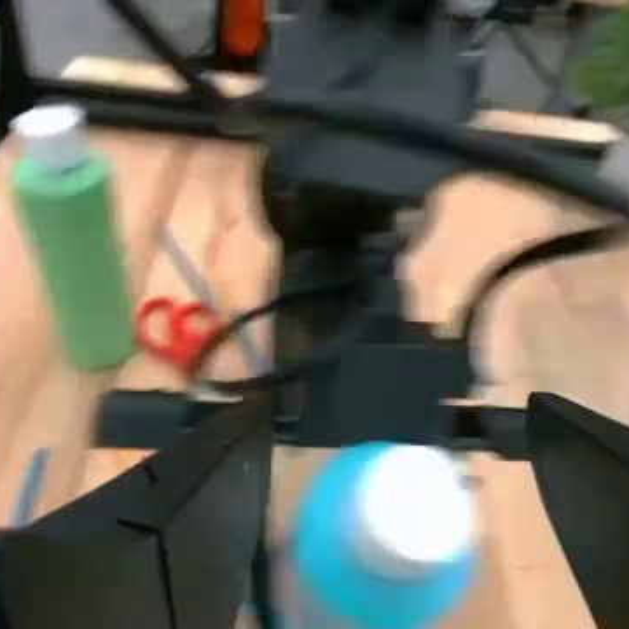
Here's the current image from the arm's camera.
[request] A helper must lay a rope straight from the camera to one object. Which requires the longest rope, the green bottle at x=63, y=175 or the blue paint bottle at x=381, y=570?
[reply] The green bottle
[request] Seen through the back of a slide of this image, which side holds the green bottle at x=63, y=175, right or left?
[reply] Right
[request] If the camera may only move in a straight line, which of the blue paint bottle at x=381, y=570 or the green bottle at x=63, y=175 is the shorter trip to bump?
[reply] The blue paint bottle
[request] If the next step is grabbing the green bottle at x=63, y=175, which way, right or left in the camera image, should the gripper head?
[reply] Left
